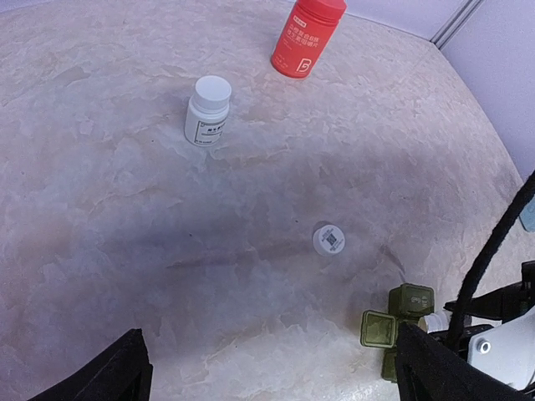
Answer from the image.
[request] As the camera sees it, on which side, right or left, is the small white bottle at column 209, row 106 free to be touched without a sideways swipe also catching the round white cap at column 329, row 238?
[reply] left
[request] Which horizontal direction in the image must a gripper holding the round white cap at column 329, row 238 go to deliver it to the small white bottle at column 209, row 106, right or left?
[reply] left
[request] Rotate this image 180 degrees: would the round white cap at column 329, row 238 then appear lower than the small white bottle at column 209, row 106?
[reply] no
